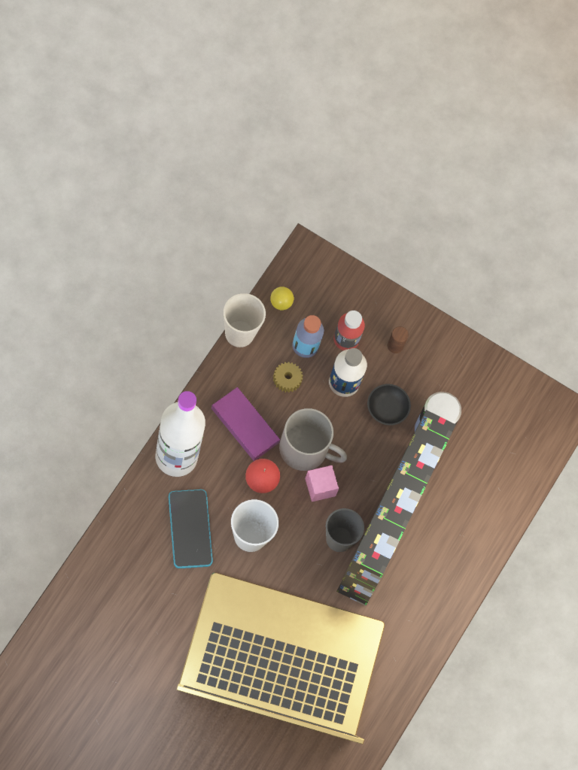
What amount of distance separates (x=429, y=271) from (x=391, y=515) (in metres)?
1.182

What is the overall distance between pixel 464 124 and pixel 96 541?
1553mm

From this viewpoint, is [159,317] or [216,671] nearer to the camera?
[216,671]

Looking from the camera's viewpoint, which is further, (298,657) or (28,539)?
(28,539)

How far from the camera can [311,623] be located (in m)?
3.958

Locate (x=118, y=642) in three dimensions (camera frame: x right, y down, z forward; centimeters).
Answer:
(-29.5, 44.7, 392.2)

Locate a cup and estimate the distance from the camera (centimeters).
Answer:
[254,525], 401.7 centimeters

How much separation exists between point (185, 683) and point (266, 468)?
0.407 metres

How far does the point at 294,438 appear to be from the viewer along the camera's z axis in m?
4.082

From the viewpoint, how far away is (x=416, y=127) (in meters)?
5.034

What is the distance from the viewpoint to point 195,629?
3.934 m

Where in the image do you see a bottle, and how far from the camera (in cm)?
(349,330), 408.1 cm

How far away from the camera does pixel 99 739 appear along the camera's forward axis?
386.1 centimetres

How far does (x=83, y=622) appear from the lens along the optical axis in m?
3.928

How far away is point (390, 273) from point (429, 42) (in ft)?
1.900

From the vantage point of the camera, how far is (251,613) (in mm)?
3953

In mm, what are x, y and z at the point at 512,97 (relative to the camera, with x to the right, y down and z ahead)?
(502, -647, 5086)

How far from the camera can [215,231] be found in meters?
4.895

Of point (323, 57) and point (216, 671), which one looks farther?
point (323, 57)
